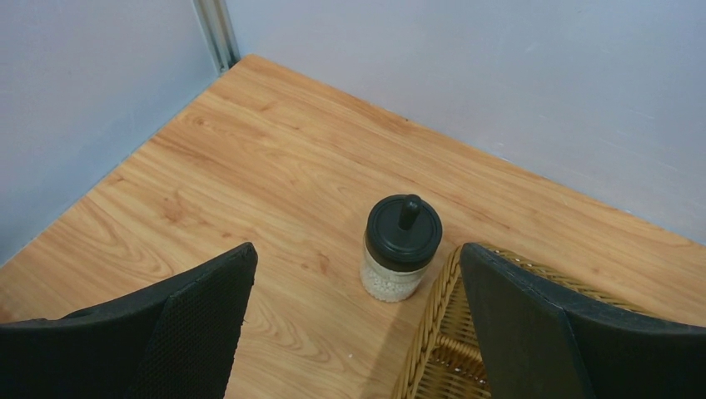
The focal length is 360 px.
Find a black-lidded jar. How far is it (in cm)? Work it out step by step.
Location: (403, 230)
Edge pixels: (365, 240), (433, 255)
Span in the image = √((433 - 365)² + (255 - 240)²) = 70 px
Actual span ≈ 5.6 cm
Depth = focal length × actual span / span in the image = 360 × 5.6 / 70 = 28.8 cm
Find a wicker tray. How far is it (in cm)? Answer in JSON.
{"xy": [442, 373], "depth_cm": 32.9}
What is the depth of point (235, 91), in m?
0.517
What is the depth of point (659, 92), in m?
0.324
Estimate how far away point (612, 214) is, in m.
0.434
